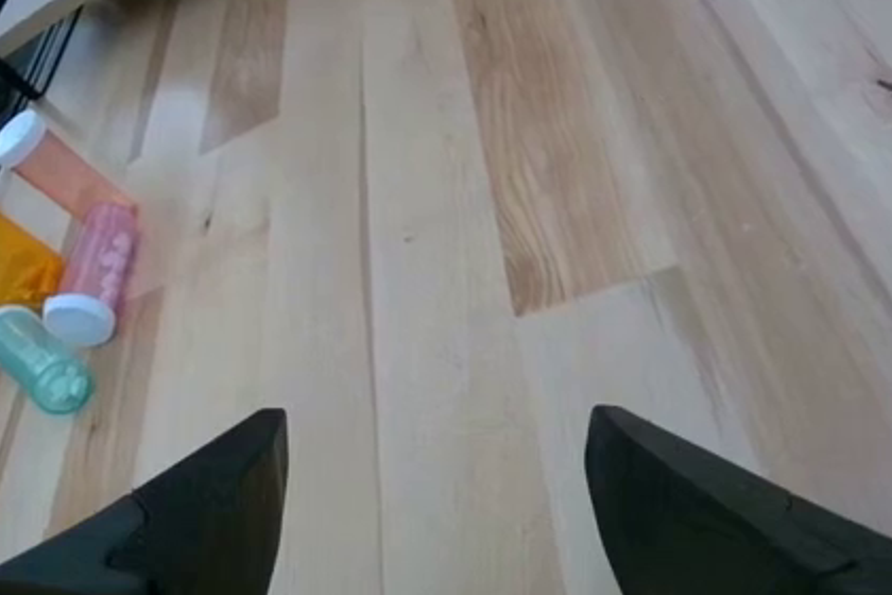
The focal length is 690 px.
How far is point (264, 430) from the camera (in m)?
0.095
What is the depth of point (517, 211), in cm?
20.8
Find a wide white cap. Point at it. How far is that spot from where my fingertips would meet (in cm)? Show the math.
Where the fingertips would meet: pixel (439, 437), depth ≈ 10.9 cm
Wide white cap: pixel (77, 315), depth ≈ 26.6 cm
Forward = object depth - fingertip depth = 26.6 - 10.9 = 15.7 cm
Right of the fingertips ≈ -12.6 cm
Down from the fingertips ≈ -2.1 cm
Total distance = √(forward² + right² + down²) = √(15.7² + (-12.6)² + (-2.1)²) = 20.2 cm
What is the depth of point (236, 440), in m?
0.091
